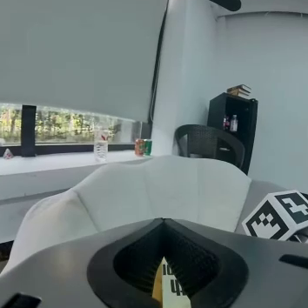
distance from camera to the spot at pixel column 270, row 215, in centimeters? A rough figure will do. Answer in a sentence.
From the lens, the spot at pixel column 270, row 215 is about 12 cm away.
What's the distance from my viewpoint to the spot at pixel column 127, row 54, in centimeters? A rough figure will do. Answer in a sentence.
The estimated depth of the spot at pixel column 127, row 54 from the camera is 85 cm.
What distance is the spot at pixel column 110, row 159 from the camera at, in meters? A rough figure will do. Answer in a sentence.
Looking through the camera, the spot at pixel column 110, row 159 is about 0.73 m away.
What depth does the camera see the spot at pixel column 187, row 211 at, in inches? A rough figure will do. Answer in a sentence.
From the lens, the spot at pixel column 187, row 211 is about 17 in away.
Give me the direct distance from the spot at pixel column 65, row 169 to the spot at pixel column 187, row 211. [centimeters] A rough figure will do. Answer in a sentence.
Between the spot at pixel column 65, row 169 and the spot at pixel column 187, row 211, the distance is 50 cm.
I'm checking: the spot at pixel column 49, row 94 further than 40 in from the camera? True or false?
False
